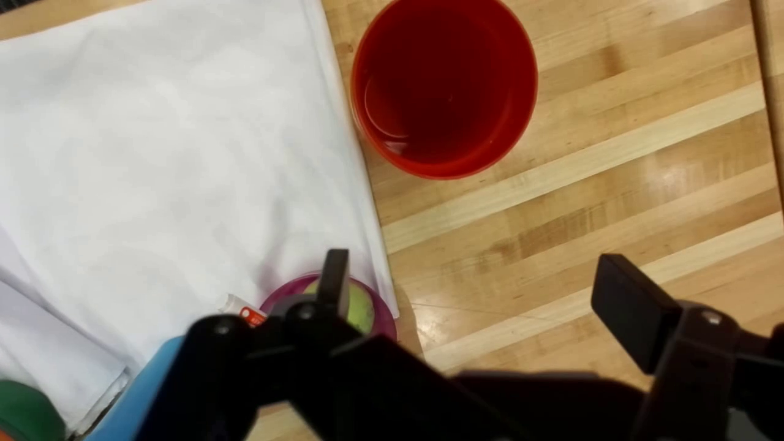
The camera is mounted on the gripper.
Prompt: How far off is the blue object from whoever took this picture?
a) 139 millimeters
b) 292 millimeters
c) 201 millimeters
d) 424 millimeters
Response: b

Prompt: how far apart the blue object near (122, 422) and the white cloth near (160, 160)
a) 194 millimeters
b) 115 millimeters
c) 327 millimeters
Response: a

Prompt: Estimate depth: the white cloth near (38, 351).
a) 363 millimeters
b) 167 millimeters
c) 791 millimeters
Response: a

